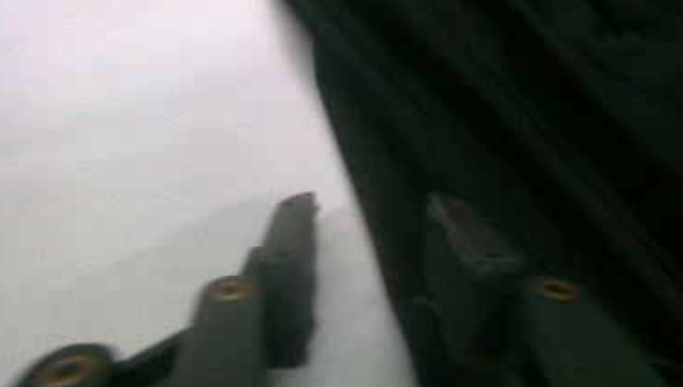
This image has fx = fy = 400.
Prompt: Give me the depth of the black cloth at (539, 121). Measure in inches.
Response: Looks like 6 inches.

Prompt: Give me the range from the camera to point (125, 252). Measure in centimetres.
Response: About 10 centimetres.

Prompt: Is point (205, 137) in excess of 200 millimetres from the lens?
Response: Nope.

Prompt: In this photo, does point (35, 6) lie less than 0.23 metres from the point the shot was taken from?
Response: Yep.

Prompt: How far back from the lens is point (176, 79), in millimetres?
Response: It's 130 millimetres away.

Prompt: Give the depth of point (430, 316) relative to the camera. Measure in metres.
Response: About 0.09 metres from the camera.

